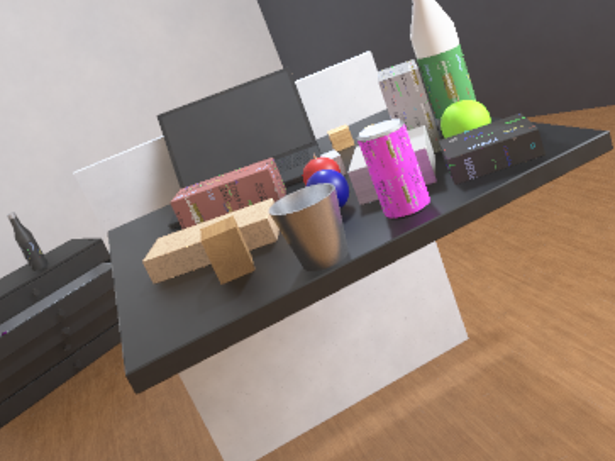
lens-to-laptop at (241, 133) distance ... 1.482 m
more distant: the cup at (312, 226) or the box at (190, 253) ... The box
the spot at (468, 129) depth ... 1.041 m
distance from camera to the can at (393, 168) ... 0.873 m
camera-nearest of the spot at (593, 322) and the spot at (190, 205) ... The spot at (190, 205)
